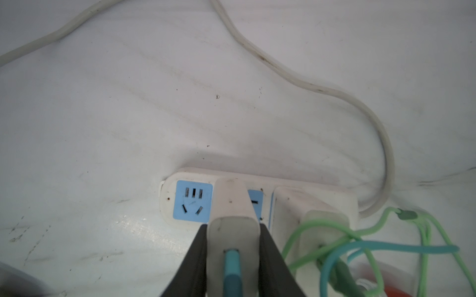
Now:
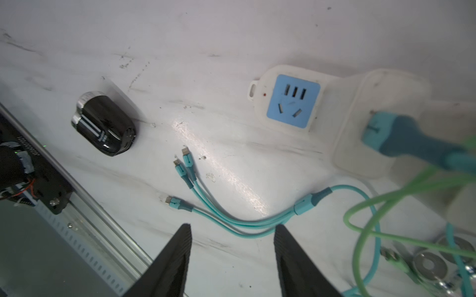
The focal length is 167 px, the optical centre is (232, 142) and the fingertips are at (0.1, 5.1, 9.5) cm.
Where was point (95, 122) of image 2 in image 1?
out of view
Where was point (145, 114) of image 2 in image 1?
[51, 285]
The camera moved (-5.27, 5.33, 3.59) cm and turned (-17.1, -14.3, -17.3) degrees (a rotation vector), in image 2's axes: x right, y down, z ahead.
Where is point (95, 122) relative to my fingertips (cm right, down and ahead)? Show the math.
Match in image 1: out of view, so can't triangulate
Estimated depth: about 18.5 cm
Right of the camera: about -15.3 cm
Down from the camera: about -2.1 cm
Offset = (right, down, depth) - fingertips = (-15.3, -2.1, 18.5) - (0.1, 5.1, 9.5) = (-15.4, -7.2, 9.0) cm
Is that point where the fingertips would close? no
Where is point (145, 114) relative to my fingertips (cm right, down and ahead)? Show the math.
Match in image 1: (51, 285)
Lens distortion: small, but non-square pixels can throw off triangulation
Estimated depth: about 20.3 cm
Right of the camera: about -10.6 cm
Down from the camera: about -3.1 cm
Offset = (right, down, depth) - fingertips = (-10.6, -3.1, 20.3) - (0.1, 5.1, 9.5) = (-10.7, -8.2, 10.8) cm
Is that point where the fingertips would close? no
